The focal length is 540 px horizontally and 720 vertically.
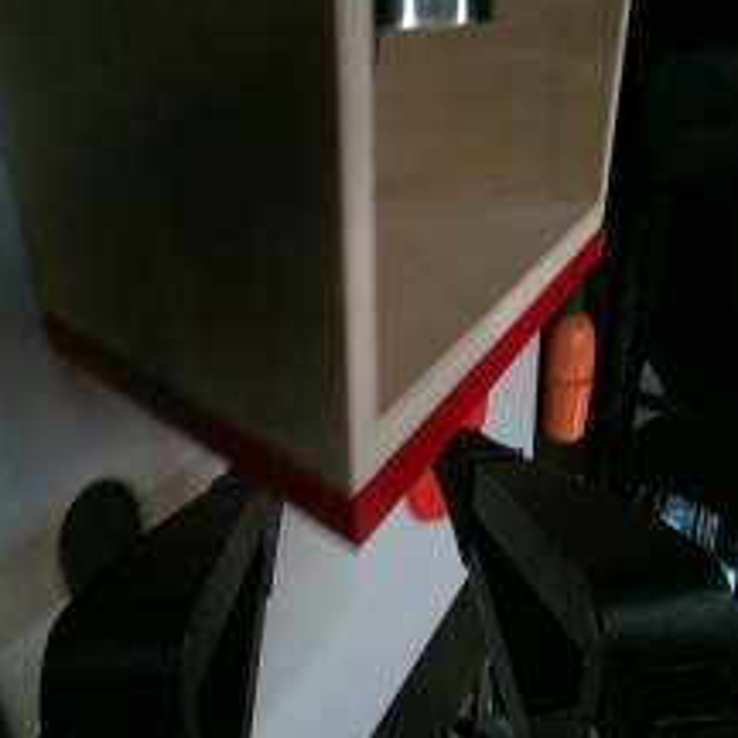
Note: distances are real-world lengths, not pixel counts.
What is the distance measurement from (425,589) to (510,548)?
0.194 metres

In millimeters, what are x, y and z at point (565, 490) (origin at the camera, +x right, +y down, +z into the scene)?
(36, 17, 100)

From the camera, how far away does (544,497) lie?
3.88 inches

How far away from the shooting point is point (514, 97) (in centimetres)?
11.0

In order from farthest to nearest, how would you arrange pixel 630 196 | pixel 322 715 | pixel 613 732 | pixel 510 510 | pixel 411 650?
1. pixel 630 196
2. pixel 411 650
3. pixel 322 715
4. pixel 510 510
5. pixel 613 732

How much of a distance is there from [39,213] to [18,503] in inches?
1.99

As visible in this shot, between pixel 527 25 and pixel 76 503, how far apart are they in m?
0.129

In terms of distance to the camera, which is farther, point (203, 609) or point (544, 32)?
point (544, 32)

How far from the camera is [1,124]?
0.334 ft

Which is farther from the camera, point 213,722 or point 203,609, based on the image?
point 213,722

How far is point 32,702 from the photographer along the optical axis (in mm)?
127

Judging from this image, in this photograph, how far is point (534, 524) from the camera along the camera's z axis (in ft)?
0.295

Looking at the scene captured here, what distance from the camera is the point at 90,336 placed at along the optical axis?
10.2 cm

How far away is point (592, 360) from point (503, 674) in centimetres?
27.5

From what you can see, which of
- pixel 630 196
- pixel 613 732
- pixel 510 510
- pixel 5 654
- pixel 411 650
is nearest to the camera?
pixel 613 732

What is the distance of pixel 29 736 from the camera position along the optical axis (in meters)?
0.127

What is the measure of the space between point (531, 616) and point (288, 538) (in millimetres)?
102

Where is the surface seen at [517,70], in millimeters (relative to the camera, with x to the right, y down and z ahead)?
(30, -45, 108)

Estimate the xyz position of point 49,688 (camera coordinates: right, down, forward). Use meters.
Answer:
(-0.042, 0.031, 0.068)

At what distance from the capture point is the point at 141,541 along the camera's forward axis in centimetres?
9.2

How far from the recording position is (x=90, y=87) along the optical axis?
80mm

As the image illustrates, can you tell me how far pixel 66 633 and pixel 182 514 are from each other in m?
0.032

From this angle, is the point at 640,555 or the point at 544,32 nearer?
the point at 640,555
